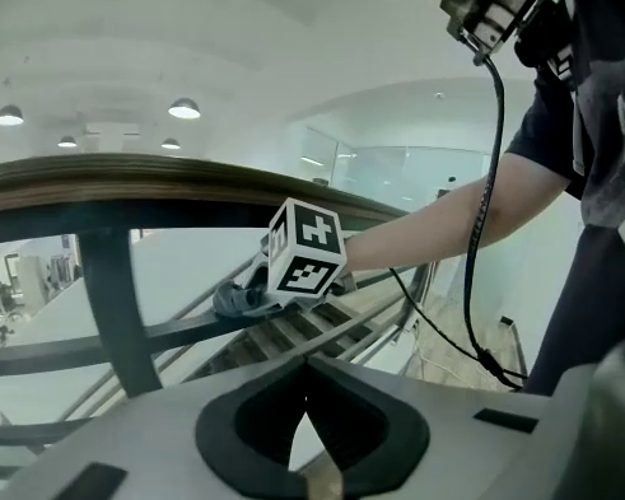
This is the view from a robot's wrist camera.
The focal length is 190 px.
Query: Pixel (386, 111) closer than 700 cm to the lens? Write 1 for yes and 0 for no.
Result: 1
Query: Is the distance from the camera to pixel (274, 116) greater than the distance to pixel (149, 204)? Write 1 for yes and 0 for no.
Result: 1
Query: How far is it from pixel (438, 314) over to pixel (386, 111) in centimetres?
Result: 358
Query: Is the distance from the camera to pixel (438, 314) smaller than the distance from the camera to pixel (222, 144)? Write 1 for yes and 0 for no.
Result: 1
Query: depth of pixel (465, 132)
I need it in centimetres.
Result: 230
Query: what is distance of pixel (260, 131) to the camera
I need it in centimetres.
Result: 298
